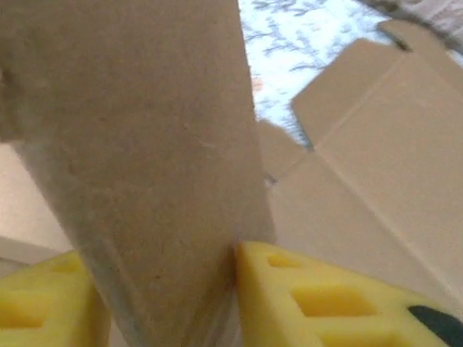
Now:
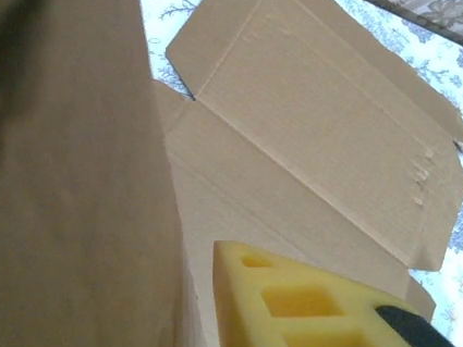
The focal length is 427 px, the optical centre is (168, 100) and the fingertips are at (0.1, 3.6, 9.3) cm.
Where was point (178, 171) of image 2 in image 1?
[285, 214]
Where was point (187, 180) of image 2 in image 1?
[296, 225]
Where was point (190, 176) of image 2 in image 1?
[298, 222]
